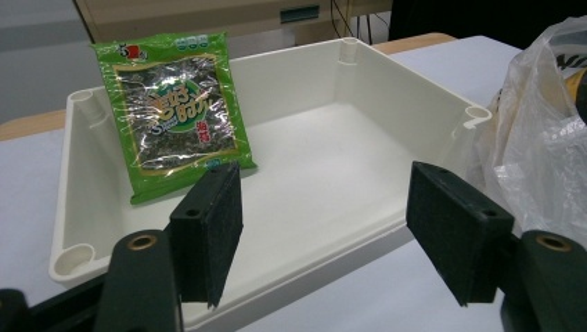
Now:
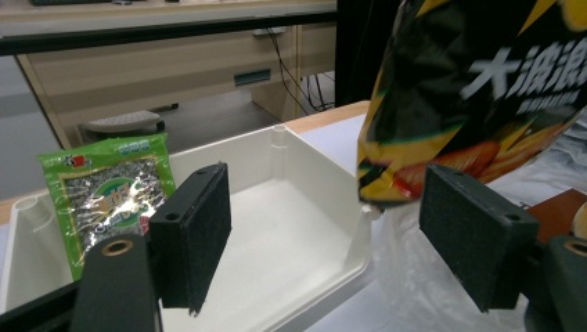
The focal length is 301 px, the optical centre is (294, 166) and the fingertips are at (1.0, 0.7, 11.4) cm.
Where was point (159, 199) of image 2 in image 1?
[219, 106]
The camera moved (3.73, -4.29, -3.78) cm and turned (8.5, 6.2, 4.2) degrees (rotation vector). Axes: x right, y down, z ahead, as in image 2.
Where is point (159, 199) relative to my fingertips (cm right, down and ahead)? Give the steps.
Match in image 1: (219, 106)
Lens distortion: small
Without the rotation = (219, 106) rotated by (-8.5, -6.2, -4.2) degrees = (182, 157)
Disparity in y = 157 - 199 = -42 px
Pixels from centre = 157 - 166 = -9 px
Depth = (focal length · move down - pixels from centre · move ahead) / disparity = (301 · (-4.29) - (-9) · (-3.78)) / (-42) = (-1291.29 - 34.02) / (-42) = -1325.31 / (-42) = 31.6 cm
Right of the camera = (x - centre x) · depth / focal length = (159 - 294) · 31.6 / 301 = -14.2 cm
Down from the camera = (y - centre y) · depth / focal length = (199 - 166) · 31.6 / 301 = 3.5 cm
Offset = (right, down, depth) - fingertips = (-14.2, 3.5, 31.6) - (1.0, 0.7, 11.4) = (-15.2, 2.8, 20.2) cm
Between the fingers? no
